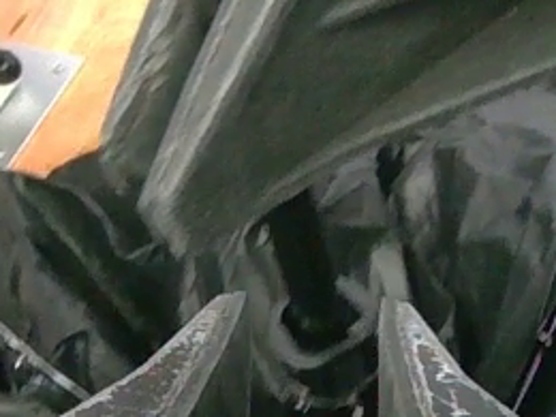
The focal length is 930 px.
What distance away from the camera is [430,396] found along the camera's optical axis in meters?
0.10

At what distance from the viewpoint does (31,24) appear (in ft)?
2.18

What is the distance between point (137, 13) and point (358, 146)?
54.4 cm

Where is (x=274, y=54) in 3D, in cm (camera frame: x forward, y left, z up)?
(12.2, 0.0, 2.0)

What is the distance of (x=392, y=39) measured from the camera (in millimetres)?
135

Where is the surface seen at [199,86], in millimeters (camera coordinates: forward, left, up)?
(123, 10, 16)

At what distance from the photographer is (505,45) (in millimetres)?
143

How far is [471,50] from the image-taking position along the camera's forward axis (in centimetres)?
14.4

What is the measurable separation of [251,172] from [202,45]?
0.02 metres

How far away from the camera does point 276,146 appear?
0.433 feet

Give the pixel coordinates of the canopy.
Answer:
(499, 208)

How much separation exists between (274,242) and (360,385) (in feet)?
0.13

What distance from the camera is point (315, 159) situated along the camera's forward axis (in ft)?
0.45

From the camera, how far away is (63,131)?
0.60 m
